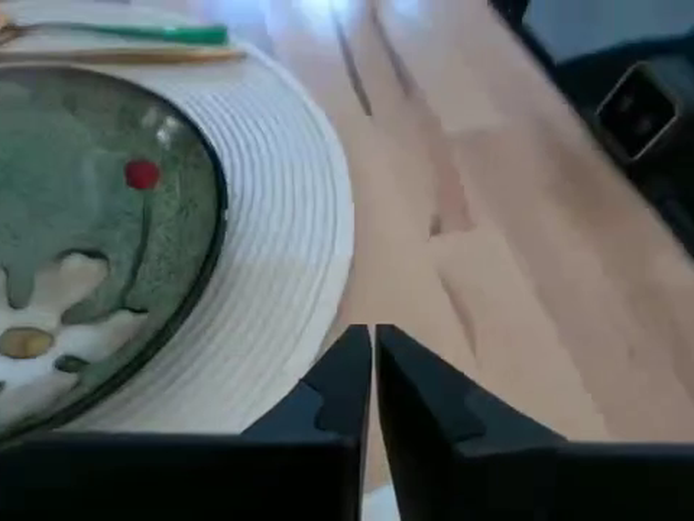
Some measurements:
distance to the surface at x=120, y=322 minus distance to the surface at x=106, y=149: -5.5 cm.
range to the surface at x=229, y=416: 18.4 cm.
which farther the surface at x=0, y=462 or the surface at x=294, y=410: The surface at x=294, y=410.
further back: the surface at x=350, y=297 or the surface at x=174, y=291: The surface at x=350, y=297.
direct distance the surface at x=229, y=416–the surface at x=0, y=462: 15.9 cm.
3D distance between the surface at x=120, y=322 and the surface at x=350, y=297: 10.1 cm.
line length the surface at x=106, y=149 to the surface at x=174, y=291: 10.5 cm.
